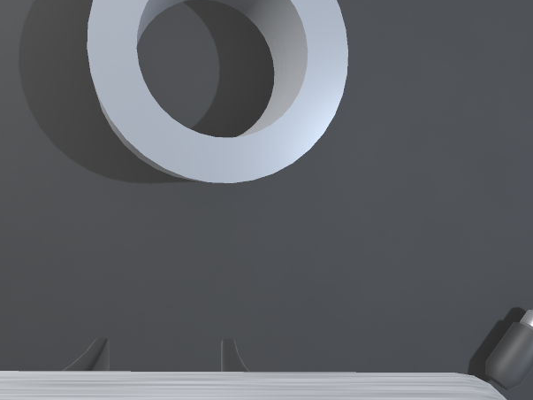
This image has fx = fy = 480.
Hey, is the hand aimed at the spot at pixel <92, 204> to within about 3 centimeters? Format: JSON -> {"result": false}
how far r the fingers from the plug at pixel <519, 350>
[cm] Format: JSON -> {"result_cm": 25.1}
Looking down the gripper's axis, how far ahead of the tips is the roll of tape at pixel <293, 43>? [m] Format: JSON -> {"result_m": 0.118}
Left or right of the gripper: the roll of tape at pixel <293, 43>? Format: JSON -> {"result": "right"}
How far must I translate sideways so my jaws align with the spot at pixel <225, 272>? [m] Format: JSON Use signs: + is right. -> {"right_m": 0.017}
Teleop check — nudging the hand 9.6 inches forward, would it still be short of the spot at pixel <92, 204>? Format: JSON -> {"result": false}
